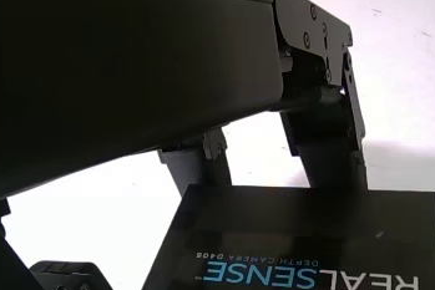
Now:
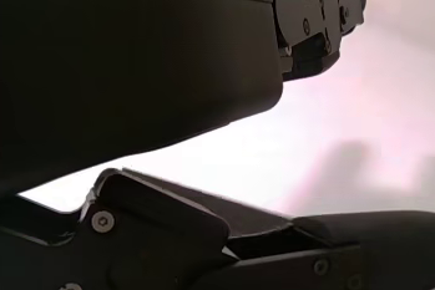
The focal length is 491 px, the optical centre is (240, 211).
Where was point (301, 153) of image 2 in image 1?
[415, 142]
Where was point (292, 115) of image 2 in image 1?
[405, 98]
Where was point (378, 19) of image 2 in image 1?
out of view
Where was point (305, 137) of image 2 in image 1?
[421, 123]
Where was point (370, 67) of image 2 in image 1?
out of view
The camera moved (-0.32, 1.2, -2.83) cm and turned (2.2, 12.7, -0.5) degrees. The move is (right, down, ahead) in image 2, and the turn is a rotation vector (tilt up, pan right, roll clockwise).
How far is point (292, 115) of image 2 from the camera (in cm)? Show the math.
Match in image 1: (405, 98)
Lens distortion: small
With the camera's turn undone = (405, 98) rotated by (-2.2, -12.7, 0.5) degrees = (291, 123)
Disparity in y = 123 - 115 = 8 px, too small to triangulate
Estimated depth ~ 43.3 cm
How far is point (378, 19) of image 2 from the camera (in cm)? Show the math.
Match in image 1: out of view, so can't triangulate
Estimated depth ~ 68.9 cm
